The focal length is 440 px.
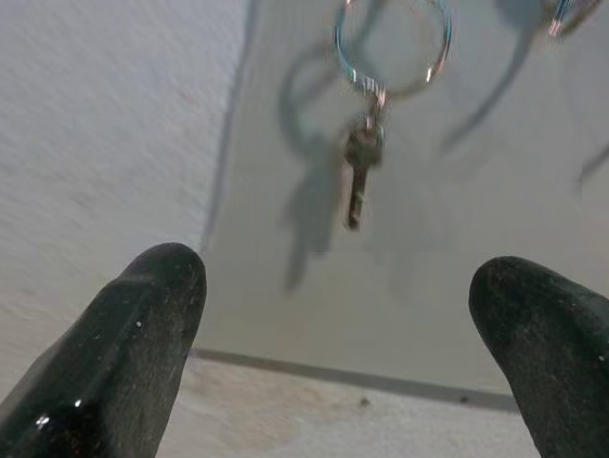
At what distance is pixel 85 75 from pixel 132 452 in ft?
0.41

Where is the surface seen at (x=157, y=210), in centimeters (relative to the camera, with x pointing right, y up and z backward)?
(-5.4, 0.7, -16.3)

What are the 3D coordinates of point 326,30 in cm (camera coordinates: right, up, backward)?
(0.7, 6.6, -14.7)

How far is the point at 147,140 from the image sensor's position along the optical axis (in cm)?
15.4

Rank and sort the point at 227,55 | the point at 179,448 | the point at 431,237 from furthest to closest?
the point at 179,448
the point at 431,237
the point at 227,55

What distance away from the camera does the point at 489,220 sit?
0.569ft

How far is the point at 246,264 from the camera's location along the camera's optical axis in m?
0.17

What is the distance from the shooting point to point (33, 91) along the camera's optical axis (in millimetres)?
146

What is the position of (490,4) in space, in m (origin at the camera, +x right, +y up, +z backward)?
(0.063, 0.075, -0.148)

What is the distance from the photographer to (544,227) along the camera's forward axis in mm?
177

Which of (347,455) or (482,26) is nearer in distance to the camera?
(482,26)

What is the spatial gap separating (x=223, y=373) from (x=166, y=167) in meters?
0.09

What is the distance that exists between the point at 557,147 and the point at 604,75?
2.9 centimetres

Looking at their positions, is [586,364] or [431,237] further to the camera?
[431,237]

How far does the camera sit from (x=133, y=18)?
14.2 cm

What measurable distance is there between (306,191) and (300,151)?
0.59 inches

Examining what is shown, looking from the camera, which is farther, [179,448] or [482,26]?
[179,448]

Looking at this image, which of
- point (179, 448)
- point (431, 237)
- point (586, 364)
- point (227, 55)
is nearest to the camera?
point (586, 364)

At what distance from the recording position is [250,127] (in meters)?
0.15

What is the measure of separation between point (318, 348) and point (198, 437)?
0.228ft

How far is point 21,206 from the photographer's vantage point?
0.16 m

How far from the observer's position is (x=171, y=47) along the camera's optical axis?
145 mm

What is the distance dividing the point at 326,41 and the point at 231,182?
0.06m
